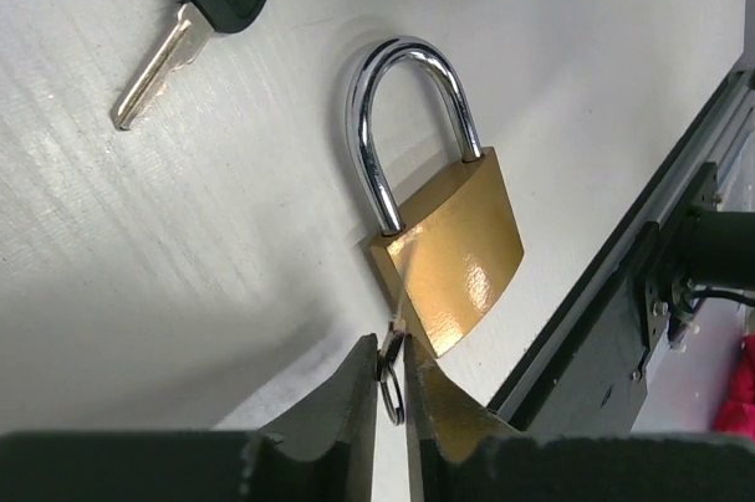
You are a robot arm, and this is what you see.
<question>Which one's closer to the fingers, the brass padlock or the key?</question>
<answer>The brass padlock.</answer>
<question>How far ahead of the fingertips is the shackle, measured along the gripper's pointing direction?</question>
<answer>6.8 cm.</answer>
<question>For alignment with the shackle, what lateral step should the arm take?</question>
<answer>0.3 cm right.</answer>
